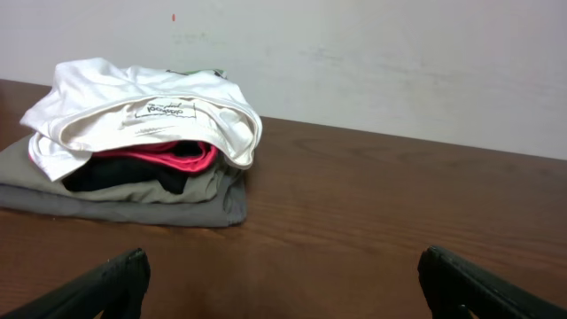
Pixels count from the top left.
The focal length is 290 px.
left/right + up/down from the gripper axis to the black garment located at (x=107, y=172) 0.179 m to the left, 0.065 m down
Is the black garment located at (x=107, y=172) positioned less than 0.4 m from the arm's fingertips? Yes
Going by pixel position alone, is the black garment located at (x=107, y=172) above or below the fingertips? Above
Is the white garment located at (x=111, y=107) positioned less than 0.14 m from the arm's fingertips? No
